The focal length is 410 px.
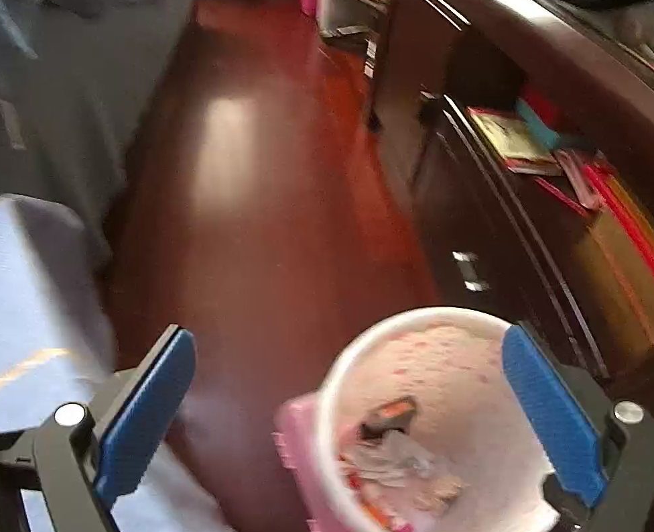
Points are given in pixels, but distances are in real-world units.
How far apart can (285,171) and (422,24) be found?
53.8 cm

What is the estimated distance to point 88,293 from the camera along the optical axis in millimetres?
495

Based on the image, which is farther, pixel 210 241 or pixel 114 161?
pixel 210 241

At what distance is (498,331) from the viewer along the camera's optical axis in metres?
0.344

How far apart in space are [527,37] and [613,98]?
195mm

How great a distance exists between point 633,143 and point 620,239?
0.742 feet

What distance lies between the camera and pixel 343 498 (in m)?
0.243

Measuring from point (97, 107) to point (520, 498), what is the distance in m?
0.832

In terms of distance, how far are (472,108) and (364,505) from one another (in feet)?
2.304

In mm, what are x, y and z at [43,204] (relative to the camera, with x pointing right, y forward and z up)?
(-285, 338, 51)

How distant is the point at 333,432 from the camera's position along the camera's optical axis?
0.274 m

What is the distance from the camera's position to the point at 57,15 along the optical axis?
1.338 ft

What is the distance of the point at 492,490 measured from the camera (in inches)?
14.80

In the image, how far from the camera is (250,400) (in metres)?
0.714

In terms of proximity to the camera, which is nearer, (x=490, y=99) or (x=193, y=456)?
(x=193, y=456)

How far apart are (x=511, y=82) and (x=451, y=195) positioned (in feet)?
0.870

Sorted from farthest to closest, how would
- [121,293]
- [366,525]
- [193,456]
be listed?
[121,293], [193,456], [366,525]

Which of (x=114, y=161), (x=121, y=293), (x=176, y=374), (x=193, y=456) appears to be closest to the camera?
(x=176, y=374)

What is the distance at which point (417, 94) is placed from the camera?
2.866ft

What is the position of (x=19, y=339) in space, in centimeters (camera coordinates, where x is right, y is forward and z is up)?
(-18.4, 19.5, -5.0)

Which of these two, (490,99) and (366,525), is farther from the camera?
(490,99)

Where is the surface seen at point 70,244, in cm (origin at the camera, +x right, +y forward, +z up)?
(-28.3, 39.0, 1.5)

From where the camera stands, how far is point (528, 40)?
0.465m
